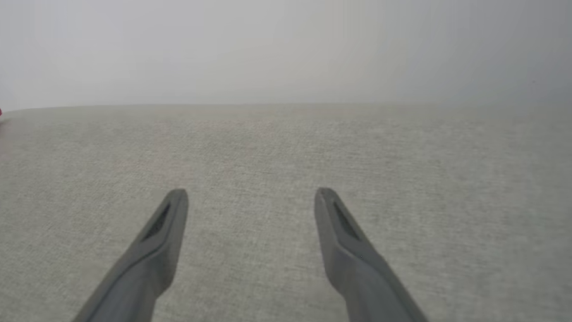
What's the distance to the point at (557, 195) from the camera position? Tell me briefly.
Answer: The point at (557, 195) appears at a camera distance of 17.1 centimeters.
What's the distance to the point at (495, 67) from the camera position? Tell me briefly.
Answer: The point at (495, 67) appears at a camera distance of 37.9 centimeters.
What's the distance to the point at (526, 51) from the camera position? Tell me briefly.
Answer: The point at (526, 51) appears at a camera distance of 36.2 centimeters.
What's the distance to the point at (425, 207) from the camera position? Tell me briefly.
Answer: The point at (425, 207) appears at a camera distance of 17.3 centimeters.
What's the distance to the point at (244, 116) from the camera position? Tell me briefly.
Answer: The point at (244, 116) appears at a camera distance of 28.4 centimeters.
